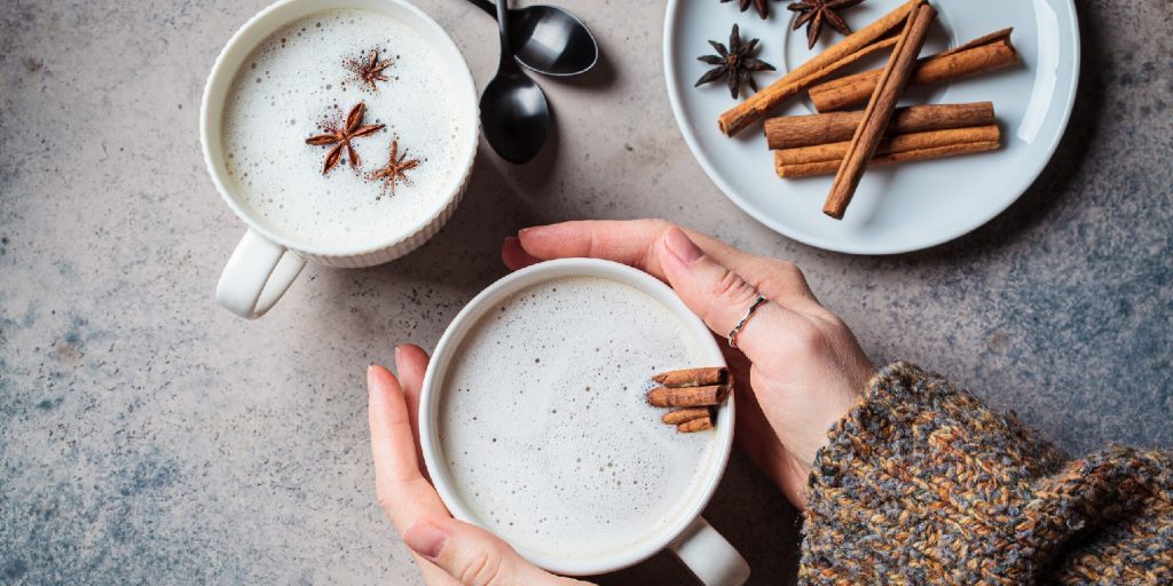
width (the spoon bowl at pixel (516, 117)) ... 2.5 centimeters.
the star anise at pixel (733, 63) breadth ... 2.6 centimeters.
depth at the spoon bowl at pixel (516, 117) ... 46.3 centimeters.
the cinnamon stick at pixel (851, 120) long side ... 8.2 centimeters.
the cinnamon stick at pixel (851, 120) camera distance ... 46.2 centimeters.
